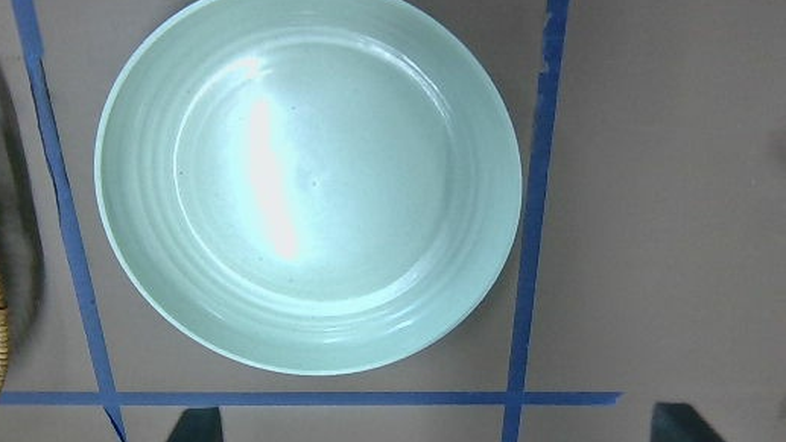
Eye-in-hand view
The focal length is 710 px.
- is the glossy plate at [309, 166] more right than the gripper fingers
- No.
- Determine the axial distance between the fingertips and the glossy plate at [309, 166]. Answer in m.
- ~0.192 m.
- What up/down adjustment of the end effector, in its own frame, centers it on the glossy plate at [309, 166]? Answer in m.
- Up by 0.039 m.
